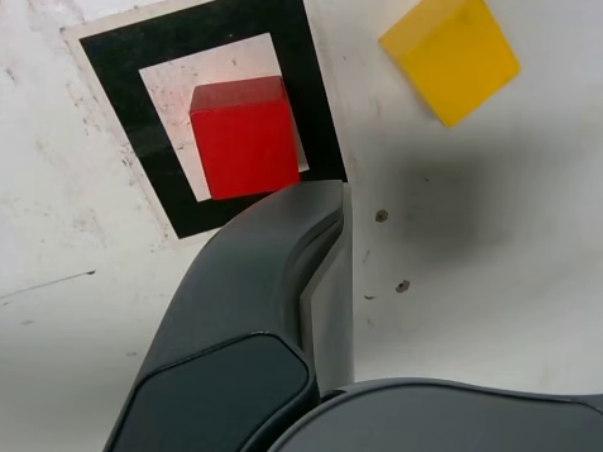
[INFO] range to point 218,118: 20.6 centimeters
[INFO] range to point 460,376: 36.6 centimeters
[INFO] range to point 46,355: 30.7 centimeters
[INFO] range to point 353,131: 25.9 centimeters
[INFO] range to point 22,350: 30.4 centimeters
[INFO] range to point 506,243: 30.6 centimeters
